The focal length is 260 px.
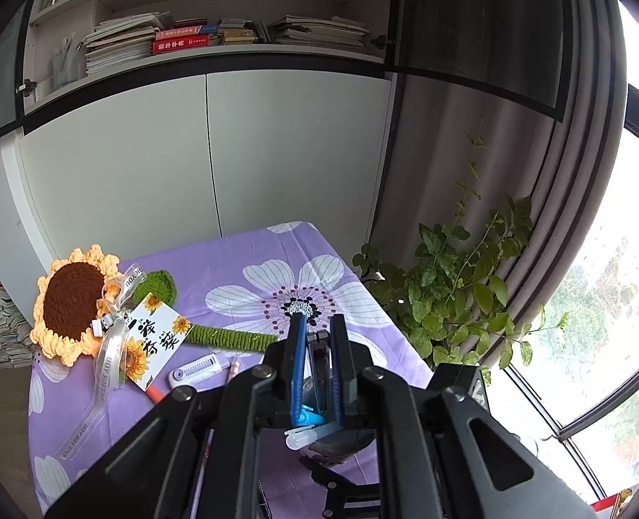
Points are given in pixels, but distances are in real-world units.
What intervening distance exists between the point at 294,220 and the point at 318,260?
14.81 inches

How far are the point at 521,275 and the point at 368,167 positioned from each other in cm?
56.3

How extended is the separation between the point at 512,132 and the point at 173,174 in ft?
2.68

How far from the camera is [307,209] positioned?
30.94 inches

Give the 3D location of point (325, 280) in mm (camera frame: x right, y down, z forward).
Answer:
(10, 33, 405)

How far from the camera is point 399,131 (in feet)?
2.49

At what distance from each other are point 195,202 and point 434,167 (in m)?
0.67

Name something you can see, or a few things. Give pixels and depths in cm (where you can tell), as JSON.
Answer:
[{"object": "white correction tape", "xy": [199, 368], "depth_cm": 25.7}, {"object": "cup", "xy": [341, 445], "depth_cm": 14.2}, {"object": "leafy plant", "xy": [455, 292], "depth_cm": 56.5}, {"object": "crochet sunflower", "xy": [73, 300]}]

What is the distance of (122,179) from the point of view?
18.19 inches

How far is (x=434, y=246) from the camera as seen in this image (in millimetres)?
507

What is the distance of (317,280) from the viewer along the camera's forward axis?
0.41 metres

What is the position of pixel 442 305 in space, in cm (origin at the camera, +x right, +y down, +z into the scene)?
(29.2, 10.9, 56.3)

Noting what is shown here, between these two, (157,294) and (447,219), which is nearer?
(157,294)

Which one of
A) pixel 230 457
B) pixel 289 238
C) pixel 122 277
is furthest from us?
pixel 289 238

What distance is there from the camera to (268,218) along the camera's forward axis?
74.0cm

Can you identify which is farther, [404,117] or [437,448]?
[404,117]

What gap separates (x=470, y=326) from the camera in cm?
56.2

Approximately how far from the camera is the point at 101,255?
319mm
